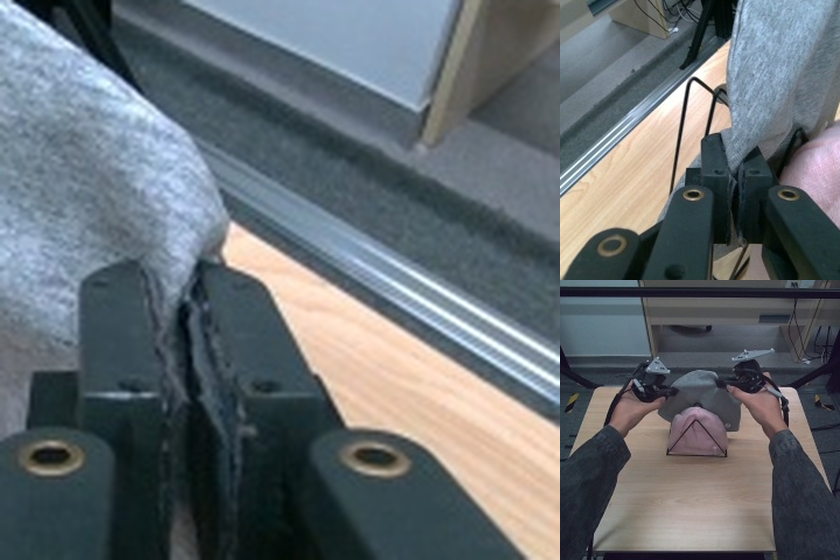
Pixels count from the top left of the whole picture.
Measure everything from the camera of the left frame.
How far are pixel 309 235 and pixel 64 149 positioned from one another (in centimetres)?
121.7

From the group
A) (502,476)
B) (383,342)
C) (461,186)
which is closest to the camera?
(502,476)

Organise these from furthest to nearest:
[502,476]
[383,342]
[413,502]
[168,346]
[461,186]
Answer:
[461,186]
[383,342]
[502,476]
[168,346]
[413,502]

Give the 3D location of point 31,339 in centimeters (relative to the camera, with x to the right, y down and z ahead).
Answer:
(-3.9, 0.9, 12.4)

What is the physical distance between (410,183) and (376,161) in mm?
75

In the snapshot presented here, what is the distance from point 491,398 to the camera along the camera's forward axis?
41.9 cm

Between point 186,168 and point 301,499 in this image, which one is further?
point 186,168

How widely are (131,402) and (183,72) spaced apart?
1611 mm

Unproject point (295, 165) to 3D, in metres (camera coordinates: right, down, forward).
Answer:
(0.019, -0.202, 1.453)

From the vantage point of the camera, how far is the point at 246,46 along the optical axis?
5.325 feet

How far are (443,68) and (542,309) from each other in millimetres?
431

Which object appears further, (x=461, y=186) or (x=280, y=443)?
(x=461, y=186)

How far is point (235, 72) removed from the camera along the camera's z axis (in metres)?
1.634

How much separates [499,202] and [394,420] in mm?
1101

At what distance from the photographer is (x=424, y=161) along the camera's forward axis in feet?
4.922

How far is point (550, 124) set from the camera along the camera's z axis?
5.290 ft

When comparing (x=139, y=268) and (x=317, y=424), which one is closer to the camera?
(x=317, y=424)

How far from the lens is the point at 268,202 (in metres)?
1.369

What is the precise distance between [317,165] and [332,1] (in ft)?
0.952

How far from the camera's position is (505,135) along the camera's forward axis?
157.5 cm

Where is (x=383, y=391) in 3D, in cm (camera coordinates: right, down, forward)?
(4.8, 5.4, 41.2)

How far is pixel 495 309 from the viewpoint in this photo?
1275 millimetres

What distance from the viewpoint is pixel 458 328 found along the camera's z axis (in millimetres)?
1240
